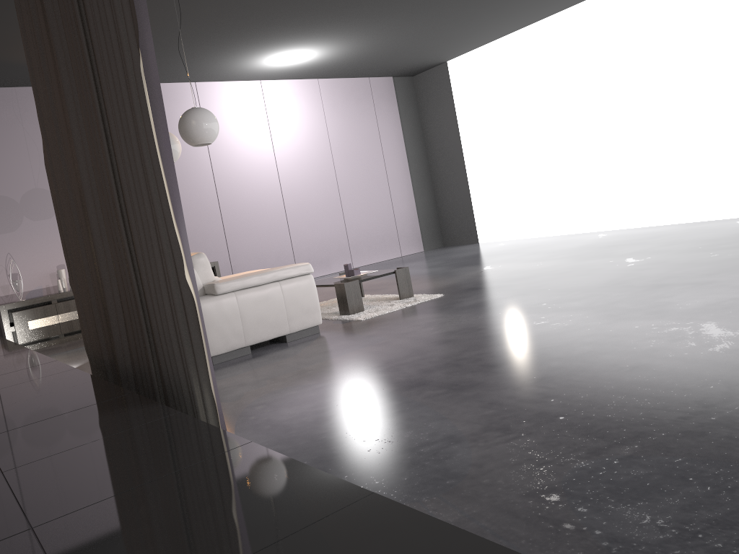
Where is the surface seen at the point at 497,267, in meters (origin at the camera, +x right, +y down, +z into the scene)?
(1.34, 0.24, 6.71)

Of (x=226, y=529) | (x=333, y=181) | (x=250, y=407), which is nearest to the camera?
(x=226, y=529)

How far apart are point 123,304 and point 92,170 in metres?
0.64

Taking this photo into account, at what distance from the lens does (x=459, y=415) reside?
7.87 feet

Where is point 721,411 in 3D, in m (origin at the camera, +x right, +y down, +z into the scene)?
(1.10, 0.52, 1.99)

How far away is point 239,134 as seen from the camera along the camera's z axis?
9.06 metres

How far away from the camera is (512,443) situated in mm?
2038

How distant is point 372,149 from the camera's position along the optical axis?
10.4 m

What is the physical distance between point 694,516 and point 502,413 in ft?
3.03

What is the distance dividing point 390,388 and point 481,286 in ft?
9.34

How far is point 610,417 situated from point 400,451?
2.31 ft

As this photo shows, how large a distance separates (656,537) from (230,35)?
670 cm

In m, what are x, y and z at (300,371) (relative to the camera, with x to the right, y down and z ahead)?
(-0.39, 0.71, 3.62)

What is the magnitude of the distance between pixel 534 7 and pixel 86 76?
6.75 m

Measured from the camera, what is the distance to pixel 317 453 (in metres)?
2.27

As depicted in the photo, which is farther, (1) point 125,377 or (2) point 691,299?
(2) point 691,299

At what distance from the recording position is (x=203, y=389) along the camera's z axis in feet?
7.27

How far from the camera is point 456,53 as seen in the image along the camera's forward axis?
9881 millimetres

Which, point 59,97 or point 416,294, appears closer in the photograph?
point 59,97

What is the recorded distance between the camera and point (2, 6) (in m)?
5.19

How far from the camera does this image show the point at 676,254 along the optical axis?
17.5 feet

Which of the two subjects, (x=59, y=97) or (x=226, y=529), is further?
(x=59, y=97)

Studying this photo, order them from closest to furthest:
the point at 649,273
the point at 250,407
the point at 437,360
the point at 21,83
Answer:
the point at 250,407, the point at 437,360, the point at 649,273, the point at 21,83
